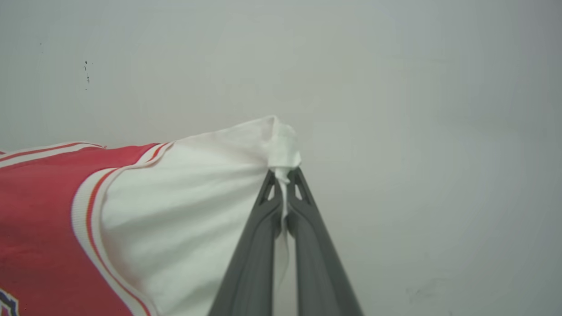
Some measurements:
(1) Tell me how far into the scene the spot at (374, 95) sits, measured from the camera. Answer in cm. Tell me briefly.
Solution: About 38.0 cm from the camera.
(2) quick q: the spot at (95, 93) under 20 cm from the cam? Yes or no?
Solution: no
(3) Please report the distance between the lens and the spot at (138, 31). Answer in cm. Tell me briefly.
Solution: The camera is 36.9 cm from the spot at (138, 31).
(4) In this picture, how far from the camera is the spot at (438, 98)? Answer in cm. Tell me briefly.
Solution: Around 37.5 cm.
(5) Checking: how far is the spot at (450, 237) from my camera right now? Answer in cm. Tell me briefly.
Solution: I'd say 42.8 cm.
